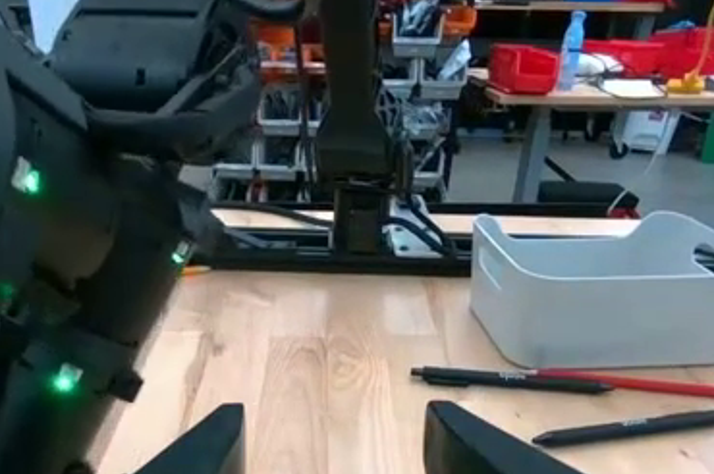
Is the white bin at (x=585, y=301) found to the left or right of the black pen at (x=697, y=421) in this wrist-cam image? -> Left.
Along the image's horizontal axis, which side of the jaws does the red pencil at (x=624, y=382) fall on? -> Right.
For the white bin at (x=585, y=301) to reach the black pen at (x=697, y=421), which vertical direction in the image does it need to move? -> Down.
In image coordinates, must the red pencil at (x=624, y=382) move up or down to reach the white bin at (x=585, y=301)? -> Up.
If the camera-carrying gripper advances 15 centimetres, do the fingertips stop short of the point even with the white bin at (x=585, y=301)? Return a boolean. -> True
